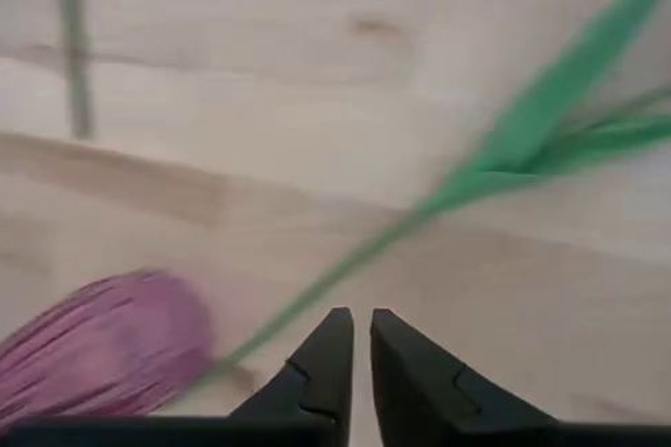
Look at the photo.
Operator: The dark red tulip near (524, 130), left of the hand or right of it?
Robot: Right.
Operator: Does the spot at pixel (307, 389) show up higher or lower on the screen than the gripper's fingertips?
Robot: Lower.
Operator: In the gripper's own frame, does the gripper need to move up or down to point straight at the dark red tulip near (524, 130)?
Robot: Up.
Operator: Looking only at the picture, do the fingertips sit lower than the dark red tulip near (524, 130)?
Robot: Yep.
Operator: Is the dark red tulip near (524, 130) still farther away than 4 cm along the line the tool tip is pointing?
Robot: Yep.
